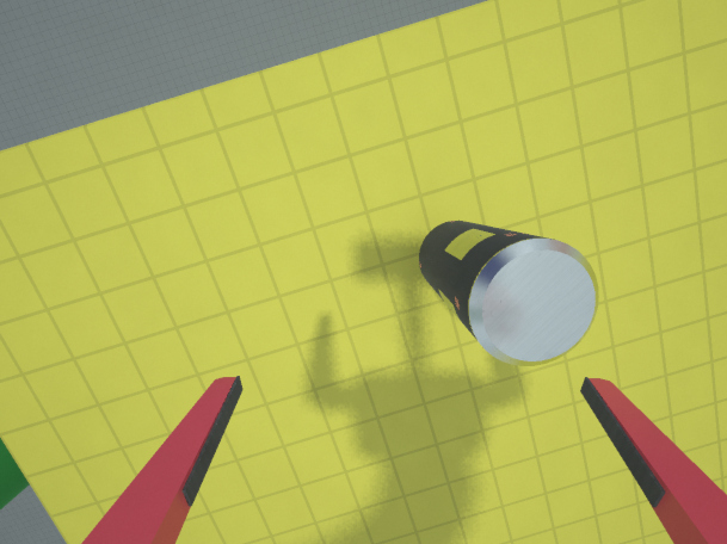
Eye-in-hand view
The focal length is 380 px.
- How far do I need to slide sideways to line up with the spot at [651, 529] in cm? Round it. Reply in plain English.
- Approximately 24cm to the right.
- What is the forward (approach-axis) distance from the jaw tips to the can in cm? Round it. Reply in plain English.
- Around 4cm to go.
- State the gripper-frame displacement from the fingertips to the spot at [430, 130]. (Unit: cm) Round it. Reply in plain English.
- I'd say 2cm to the right, 5cm up and 19cm forward.
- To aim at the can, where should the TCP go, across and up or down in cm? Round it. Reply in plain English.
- 4cm to the right and 1cm up to line up with the can.
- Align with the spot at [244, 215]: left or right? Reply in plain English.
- Looks like left.
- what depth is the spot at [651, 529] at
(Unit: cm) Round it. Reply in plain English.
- 35cm.
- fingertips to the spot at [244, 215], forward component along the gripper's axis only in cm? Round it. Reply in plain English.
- 16cm more.
